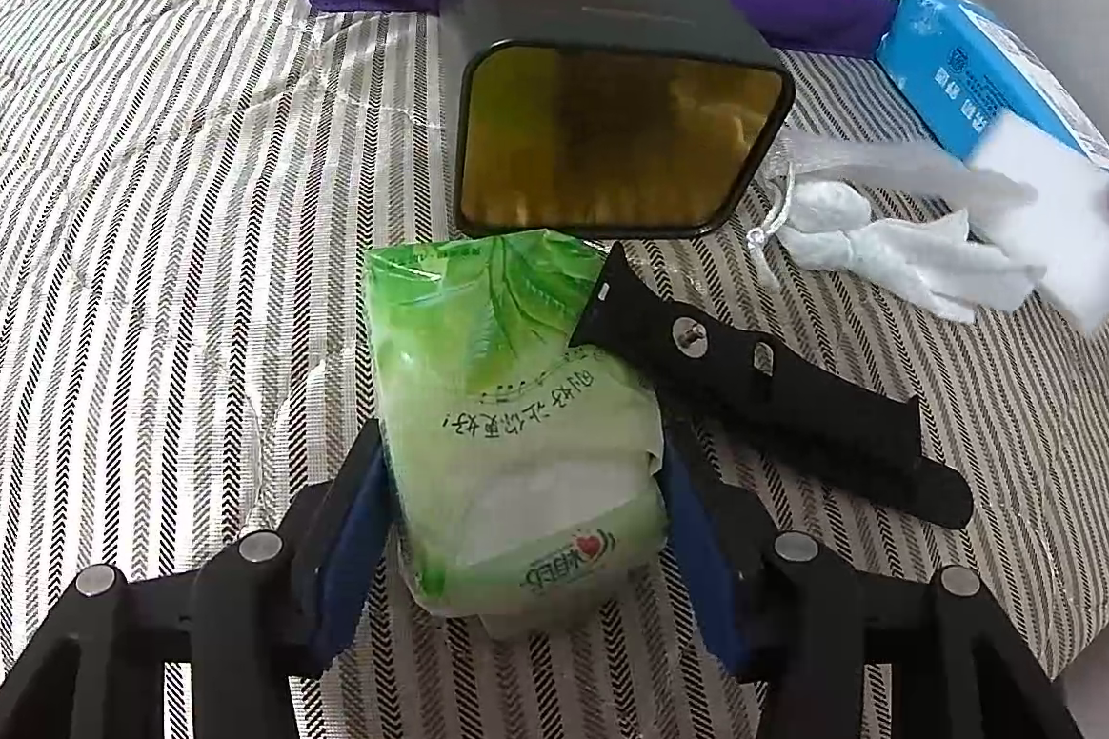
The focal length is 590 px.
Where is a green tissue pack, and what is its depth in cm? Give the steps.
Position in the image: (523, 442)
Endpoints: (386, 449), (657, 410)
Apparent size = √((657 - 386)² + (449 - 410)²) = 274 px
Real size ≈ 5.2 cm
Depth = focal length · real size / apparent size = 590 · 5.2 / 274 = 11.2 cm
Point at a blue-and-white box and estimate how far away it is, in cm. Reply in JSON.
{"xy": [946, 51], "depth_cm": 21.4}
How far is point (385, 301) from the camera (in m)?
0.114
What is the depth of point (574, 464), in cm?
10.1
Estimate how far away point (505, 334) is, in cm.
11.3
